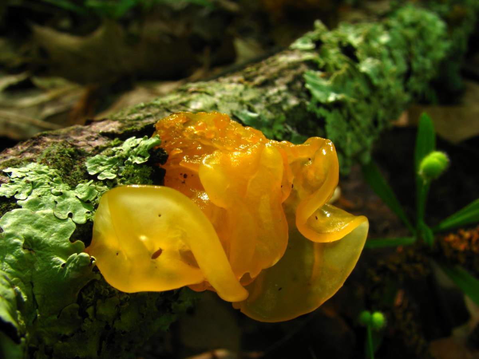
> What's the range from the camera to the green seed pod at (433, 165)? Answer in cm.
8.9 cm
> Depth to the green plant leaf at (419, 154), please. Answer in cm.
9.9 cm
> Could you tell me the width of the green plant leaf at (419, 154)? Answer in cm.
0.4 cm
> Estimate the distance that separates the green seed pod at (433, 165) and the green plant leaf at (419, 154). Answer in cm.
1.1 cm
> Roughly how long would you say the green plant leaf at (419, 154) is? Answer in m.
0.020 m
